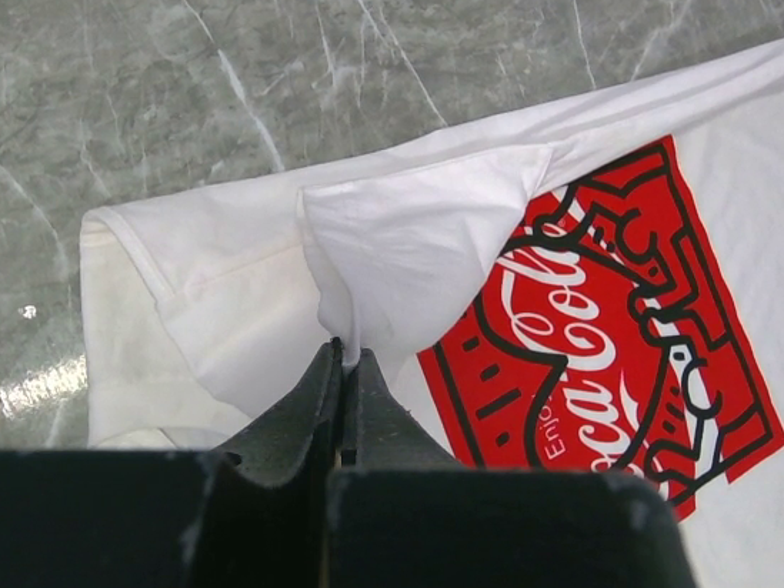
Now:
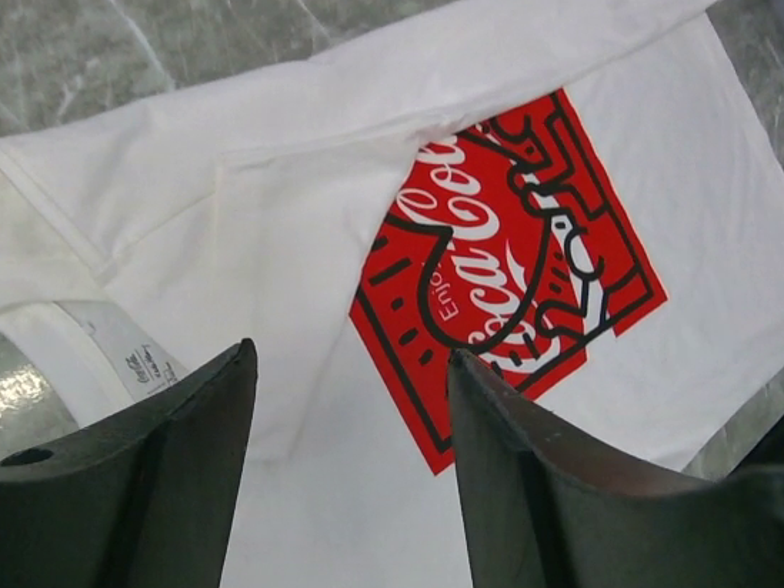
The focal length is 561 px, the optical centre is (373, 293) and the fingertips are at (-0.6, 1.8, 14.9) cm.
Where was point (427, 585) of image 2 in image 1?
out of view
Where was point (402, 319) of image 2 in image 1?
[507, 456]
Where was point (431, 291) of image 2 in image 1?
[539, 427]
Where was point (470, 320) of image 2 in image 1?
[576, 459]
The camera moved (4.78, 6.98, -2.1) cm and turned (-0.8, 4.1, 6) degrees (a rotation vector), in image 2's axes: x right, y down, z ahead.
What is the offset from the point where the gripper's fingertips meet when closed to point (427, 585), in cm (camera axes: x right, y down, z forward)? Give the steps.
In image 1: out of view, so can't triangulate
Depth: about 34.3 cm
Right of the camera: about 3.3 cm
Down from the camera: about 18.1 cm
Offset = (right, down, depth) - fingertips = (3.3, 18.1, 34.3) - (-0.6, 1.8, 14.9) = (3.9, 16.3, 19.4) cm
Between the fingers? no
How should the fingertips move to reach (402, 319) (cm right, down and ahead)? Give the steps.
In image 1: (507, 456)
Lens distortion: small
With the camera's turn undone = (507, 456) rotated by (0.8, -4.1, -6) degrees = (480, 433)
Disparity in y = 433 - 319 = 114 px
Pixels from centre = 433 - 293 = 140 px
Depth = (focal length * move down - pixels from centre * move ahead) / disparity = (561 * 6.98 - 140 * (-2.1)) / 114 = (3915.78 - (-294)) / 114 = 4209.78 / 114 = 36.9 cm
Right of the camera = (x - centre x) * depth / focal length = (402 - 373) * 36.9 / 561 = 1.9 cm
Down from the camera = (y - centre y) * depth / focal length = (319 - 293) * 36.9 / 561 = 1.7 cm
Offset = (right, down, depth) - fingertips = (1.9, 1.7, 36.9) - (-0.6, 1.8, 14.9) = (2.5, -0.1, 22.0) cm
Between the fingers? no
